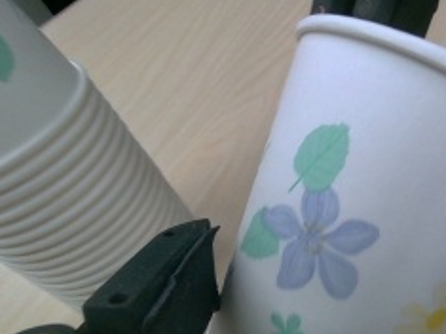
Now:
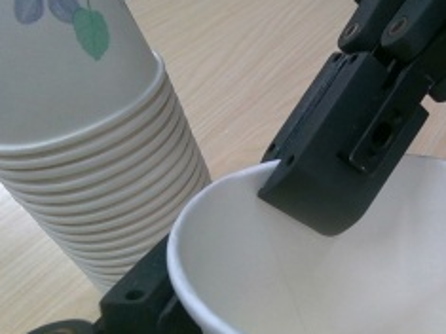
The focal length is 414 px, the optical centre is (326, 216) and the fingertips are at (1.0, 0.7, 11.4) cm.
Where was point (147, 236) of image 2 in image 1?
[107, 251]
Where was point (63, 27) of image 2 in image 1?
out of view
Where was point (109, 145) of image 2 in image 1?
[42, 166]
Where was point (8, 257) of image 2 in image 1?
out of view
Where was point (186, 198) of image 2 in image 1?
[141, 208]
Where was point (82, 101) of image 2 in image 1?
[0, 127]
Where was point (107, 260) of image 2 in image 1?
[76, 282]
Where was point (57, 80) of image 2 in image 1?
out of view
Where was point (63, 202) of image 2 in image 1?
[9, 233]
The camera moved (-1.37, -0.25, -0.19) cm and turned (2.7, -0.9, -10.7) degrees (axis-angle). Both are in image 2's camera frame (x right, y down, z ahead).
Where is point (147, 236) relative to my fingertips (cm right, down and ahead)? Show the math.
In image 1: (107, 251)
Lens distortion: small
Without the rotation = (107, 251) rotated by (-2.7, 0.9, 10.7) degrees = (110, 230)
Parallax in x = 110 - 147 = -37 px
Pixels from centre = 110 - 326 = -216 px
Depth = (focal length · move right - pixels from centre · move ahead) / parallax = (414 · (-1.37) - (-216) · (-0.19)) / (-37) = (-567.18 - 41.04) / (-37) = -608.22 / (-37) = 16.4 cm
Right of the camera = (x - centre x) · depth / focal length = (147 - 326) · 16.4 / 414 = -7.1 cm
Down from the camera = (y - centre y) · depth / focal length = (236 - 216) · 16.4 / 414 = 0.8 cm
From the fingertips = (right, down, depth) - fingertips = (-7.1, 0.8, 16.4) - (1.0, 0.7, 11.4) = (-8.1, 0.1, 5.0) cm
Between the fingers? no
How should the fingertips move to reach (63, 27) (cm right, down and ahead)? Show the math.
In image 1: out of view, so can't triangulate
Estimated depth ≈ 11.6 cm
Right of the camera ≈ -7.5 cm
Down from the camera ≈ -5.4 cm
From the fingertips = (right, down, depth) - fingertips = (-7.5, -5.4, 11.6) - (1.0, 0.7, 11.4) = (-8.5, -6.1, 0.2) cm
Between the fingers? no
